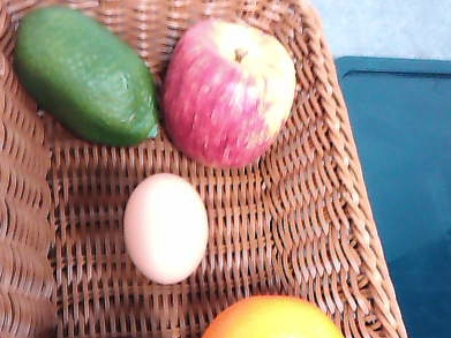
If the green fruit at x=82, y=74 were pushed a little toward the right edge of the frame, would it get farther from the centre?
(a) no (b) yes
a
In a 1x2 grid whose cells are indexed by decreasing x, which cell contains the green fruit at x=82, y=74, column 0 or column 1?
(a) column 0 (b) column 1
b
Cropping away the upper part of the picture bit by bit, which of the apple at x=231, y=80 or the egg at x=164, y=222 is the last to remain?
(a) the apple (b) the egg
b
